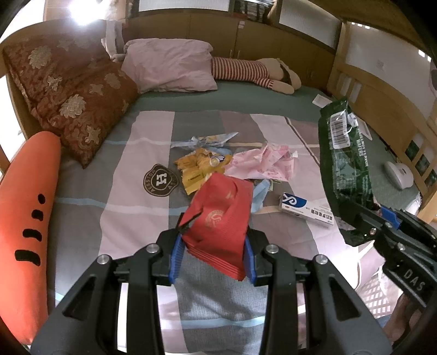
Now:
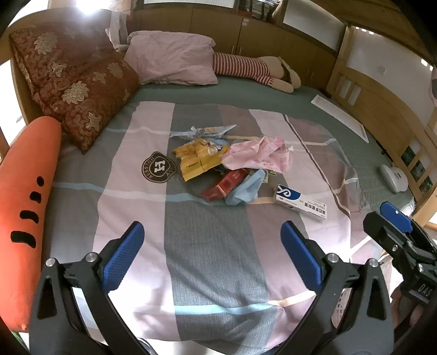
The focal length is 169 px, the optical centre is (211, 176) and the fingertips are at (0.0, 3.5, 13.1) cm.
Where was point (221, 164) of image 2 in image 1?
[224, 175]
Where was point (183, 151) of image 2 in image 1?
[185, 163]
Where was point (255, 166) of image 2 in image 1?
[259, 177]
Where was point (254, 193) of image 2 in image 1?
[259, 204]
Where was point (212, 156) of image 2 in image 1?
[214, 168]
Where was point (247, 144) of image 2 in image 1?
[250, 154]
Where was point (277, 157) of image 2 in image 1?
[282, 165]
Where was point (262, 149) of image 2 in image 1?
[266, 158]
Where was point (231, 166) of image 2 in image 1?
[234, 178]
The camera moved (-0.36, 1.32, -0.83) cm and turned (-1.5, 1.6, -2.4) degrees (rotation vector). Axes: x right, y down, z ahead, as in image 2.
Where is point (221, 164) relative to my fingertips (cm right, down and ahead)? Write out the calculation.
In image 1: (224, 175)
Lens distortion: small
With the camera's turn undone = (224, 175) rotated by (1.5, -1.6, 2.4) degrees = (219, 171)
Disparity in y = 171 - 164 = 7 px, too small to triangulate
Estimated depth ~ 31.8 cm
Right of the camera = (x - centre x) * depth / focal length = (221 - 211) * 31.8 / 169 = 1.9 cm
Down from the camera = (y - centre y) * depth / focal length = (164 - 176) * 31.8 / 169 = -2.3 cm
From the fingertips = (right, down, depth) - fingertips = (1.9, -2.3, 31.8) - (0.0, 3.5, 13.1) = (1.9, -5.8, 18.7) cm
Would the fingertips close on that exact spot? no
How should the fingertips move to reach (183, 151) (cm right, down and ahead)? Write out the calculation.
In image 1: (185, 163)
Lens distortion: small
With the camera's turn undone = (185, 163) rotated by (1.5, -1.6, 2.4) degrees = (181, 157)
Disparity in y = 157 - 151 = 6 px, too small to triangulate
Estimated depth ~ 34.3 cm
Right of the camera = (x - centre x) * depth / focal length = (183 - 211) * 34.3 / 169 = -5.7 cm
Down from the camera = (y - centre y) * depth / focal length = (151 - 176) * 34.3 / 169 = -5.1 cm
From the fingertips = (right, down, depth) - fingertips = (-5.7, -5.1, 34.3) - (0.0, 3.5, 13.1) = (-5.7, -8.6, 21.2) cm
Would the fingertips close on that exact spot? no
